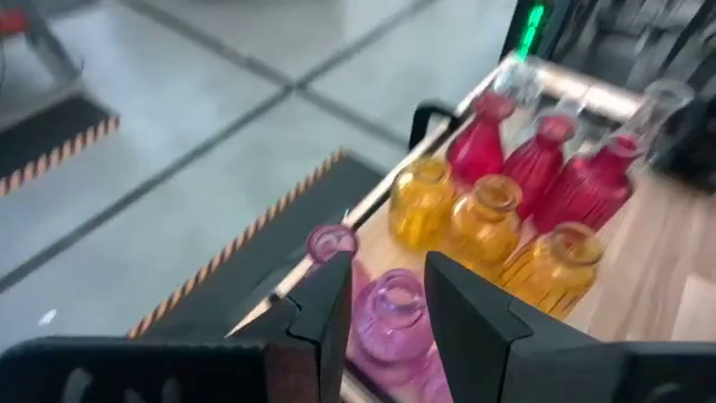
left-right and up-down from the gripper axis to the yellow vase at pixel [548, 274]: Right: 131 mm / down: 87 mm
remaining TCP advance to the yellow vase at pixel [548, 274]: 141 mm
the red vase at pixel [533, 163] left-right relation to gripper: Right
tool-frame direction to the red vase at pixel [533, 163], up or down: Down
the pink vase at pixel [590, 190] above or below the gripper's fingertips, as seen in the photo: Above
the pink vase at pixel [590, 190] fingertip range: 290 mm
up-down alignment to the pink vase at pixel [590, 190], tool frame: Down: 43 mm
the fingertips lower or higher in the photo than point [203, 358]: Higher
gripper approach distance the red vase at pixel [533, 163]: 260 mm
